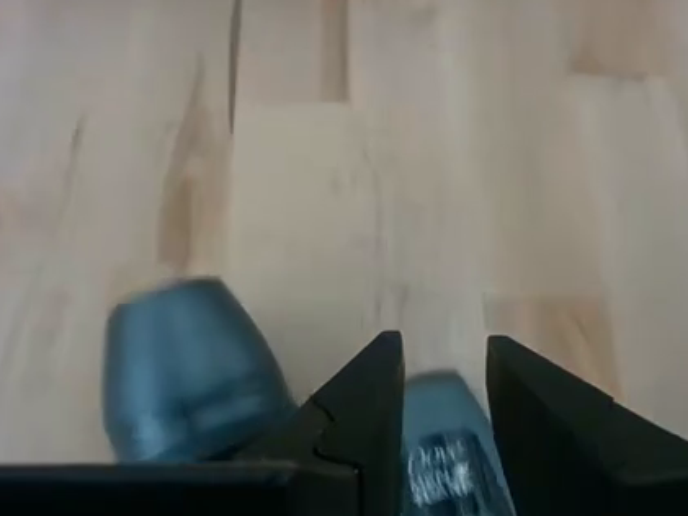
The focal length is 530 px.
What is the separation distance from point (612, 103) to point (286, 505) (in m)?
0.252

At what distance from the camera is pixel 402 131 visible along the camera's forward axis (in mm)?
229

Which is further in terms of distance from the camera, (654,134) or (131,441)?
(654,134)

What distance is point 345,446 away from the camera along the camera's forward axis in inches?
2.45

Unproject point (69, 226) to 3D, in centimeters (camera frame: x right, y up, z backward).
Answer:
(-10.6, 1.2, -21.6)

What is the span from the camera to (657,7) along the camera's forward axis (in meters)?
0.250

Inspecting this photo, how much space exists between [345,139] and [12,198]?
0.133 metres

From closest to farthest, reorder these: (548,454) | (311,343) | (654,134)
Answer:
(548,454)
(311,343)
(654,134)

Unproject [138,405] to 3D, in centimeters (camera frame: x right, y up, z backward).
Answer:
(-5.9, -4.3, -15.8)

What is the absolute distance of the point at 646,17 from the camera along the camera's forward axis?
0.249 m

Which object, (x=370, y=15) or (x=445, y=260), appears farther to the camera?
(x=370, y=15)

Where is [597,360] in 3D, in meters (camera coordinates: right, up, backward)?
(0.101, -0.041, -0.201)

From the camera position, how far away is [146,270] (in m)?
0.211

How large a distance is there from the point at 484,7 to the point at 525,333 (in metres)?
0.157

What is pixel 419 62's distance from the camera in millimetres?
239

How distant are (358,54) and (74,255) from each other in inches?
5.70

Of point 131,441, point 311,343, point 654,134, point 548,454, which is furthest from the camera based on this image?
point 654,134

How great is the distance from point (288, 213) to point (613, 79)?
6.47 inches

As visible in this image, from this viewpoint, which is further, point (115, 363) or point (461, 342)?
point (461, 342)

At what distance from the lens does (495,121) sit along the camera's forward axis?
0.231 m

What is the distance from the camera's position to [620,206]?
22.0 cm

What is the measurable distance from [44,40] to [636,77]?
26.6cm

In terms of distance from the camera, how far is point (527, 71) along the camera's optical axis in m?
0.239
